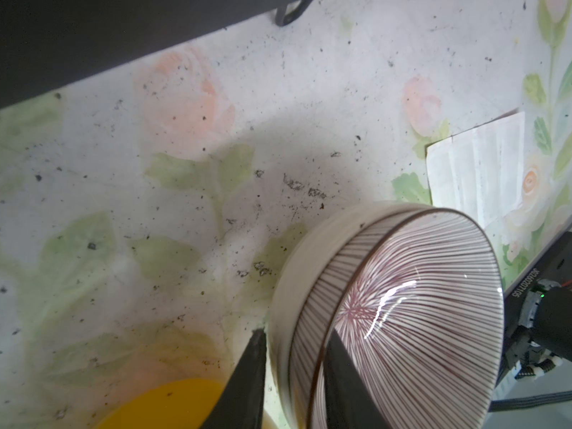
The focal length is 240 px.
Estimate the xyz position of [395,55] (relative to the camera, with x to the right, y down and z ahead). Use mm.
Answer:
(73, -100, 155)

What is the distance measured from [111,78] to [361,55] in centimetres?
13.6

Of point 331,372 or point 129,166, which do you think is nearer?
point 331,372

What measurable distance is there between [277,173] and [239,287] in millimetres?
67

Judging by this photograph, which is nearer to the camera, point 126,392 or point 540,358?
point 126,392

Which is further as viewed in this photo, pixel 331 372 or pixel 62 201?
pixel 62 201

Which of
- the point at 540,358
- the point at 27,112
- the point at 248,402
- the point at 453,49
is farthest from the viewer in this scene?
the point at 540,358

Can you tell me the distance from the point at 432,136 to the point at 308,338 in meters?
0.17

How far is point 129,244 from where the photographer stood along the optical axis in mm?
123

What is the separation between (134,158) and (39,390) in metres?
0.11

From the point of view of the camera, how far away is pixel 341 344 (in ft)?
0.27

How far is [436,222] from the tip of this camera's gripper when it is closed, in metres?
0.08

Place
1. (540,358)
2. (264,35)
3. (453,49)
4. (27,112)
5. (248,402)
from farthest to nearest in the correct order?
(540,358), (453,49), (264,35), (27,112), (248,402)

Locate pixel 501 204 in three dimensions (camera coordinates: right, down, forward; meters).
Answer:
(0.205, -0.009, 0.220)

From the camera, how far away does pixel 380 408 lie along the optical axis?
0.423 feet

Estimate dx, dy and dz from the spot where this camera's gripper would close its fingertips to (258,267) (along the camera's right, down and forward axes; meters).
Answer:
(-0.020, -0.018, 0.052)

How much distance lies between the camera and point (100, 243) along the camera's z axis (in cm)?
11.9

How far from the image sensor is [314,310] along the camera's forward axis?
3.03 inches

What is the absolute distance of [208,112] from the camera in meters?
0.12

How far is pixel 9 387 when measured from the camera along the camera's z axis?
117 mm

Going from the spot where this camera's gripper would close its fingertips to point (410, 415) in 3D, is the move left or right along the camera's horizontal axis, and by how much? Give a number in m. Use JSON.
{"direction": "right", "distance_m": 0.062}

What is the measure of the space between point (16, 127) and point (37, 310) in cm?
7.5

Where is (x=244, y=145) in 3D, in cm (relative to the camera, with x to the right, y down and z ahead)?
(-2.2, -3.6, 13.3)

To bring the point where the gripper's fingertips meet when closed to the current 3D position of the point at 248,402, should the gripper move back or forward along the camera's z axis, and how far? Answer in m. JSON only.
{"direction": "back", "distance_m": 0.033}

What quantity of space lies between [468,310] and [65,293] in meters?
0.20

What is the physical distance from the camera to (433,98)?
0.17 m

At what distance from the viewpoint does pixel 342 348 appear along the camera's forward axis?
3.22 inches
